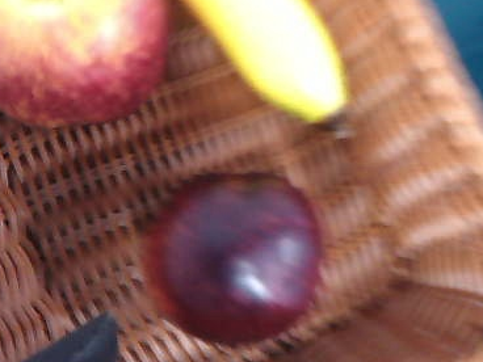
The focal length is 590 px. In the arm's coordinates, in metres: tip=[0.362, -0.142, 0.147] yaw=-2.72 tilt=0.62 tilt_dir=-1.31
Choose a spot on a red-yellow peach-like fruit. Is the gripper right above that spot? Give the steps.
Red-yellow peach-like fruit: at (55, 15)
Where the gripper would land: (285, 331)
Offset right in the image ≈ -0.070 m
Offset up in the image ≈ 0.092 m
Image right, in the arm's axes = (cos(yaw), sin(yaw)) = (cos(-2.72), sin(-2.72)) = (-0.912, -0.409)
Image up, in the arm's axes = (-sin(yaw), cos(yaw)) = (0.409, -0.912)
Move = offset right × image right + offset up × image up = -0.070 × (-0.912, -0.409) + 0.092 × (0.409, -0.912) = (0.101, -0.055) m
New position = tip + move = (0.362, -0.142) + (0.101, -0.055) = (0.463, -0.197) m
Distance to move = √(0.101² + (-0.055)²) = 0.115 m
Lined up (within 0.02 m)? 0.115 ≥ 0.02, so no
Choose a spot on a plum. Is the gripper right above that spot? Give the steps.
Plum: at (235, 255)
Where the gripper would land: (285, 331)
Offset right in the image ≈ -0.016 m
Offset up in the image ≈ 0.021 m
Image right, in the arm's axes = (cos(yaw), sin(yaw)) = (cos(-2.72), sin(-2.72)) = (-0.912, -0.409)
Image up, in the arm's axes = (-sin(yaw), cos(yaw)) = (0.409, -0.912)
Move = offset right × image right + offset up × image up = -0.016 × (-0.912, -0.409) + 0.021 × (0.409, -0.912) = (0.023, -0.013) m
New position = tip + move = (0.362, -0.142) + (0.023, -0.013) = (0.385, -0.155) m
Distance to move = √(0.023² + (-0.013)²) = 0.026 m
Lined up (within 0.02 m)? 0.026 ≥ 0.02, so no
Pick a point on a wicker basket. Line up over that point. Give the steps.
Wicker basket: at (425, 198)
Where the gripper would land: (285, 331)
Offset right in the image ≈ 0.056 m
Offset up in the image ≈ 0.049 m
Image right, in the arm's axes = (cos(yaw), sin(yaw)) = (cos(-2.72), sin(-2.72)) = (-0.912, -0.409)
Image up, in the arm's axes = (-sin(yaw), cos(yaw)) = (0.409, -0.912)
Move = offset right × image right + offset up × image up = 0.056 × (-0.912, -0.409) + 0.049 × (0.409, -0.912) = (-0.031, -0.068) m
New position = tip + move = (0.362, -0.142) + (-0.031, -0.068) = (0.331, -0.210) m
Distance to move = √((-0.031)² + (-0.068)²) = 0.075 m
Lined up before the move (within 0.02 m)? 0.075 ≥ 0.02, so no
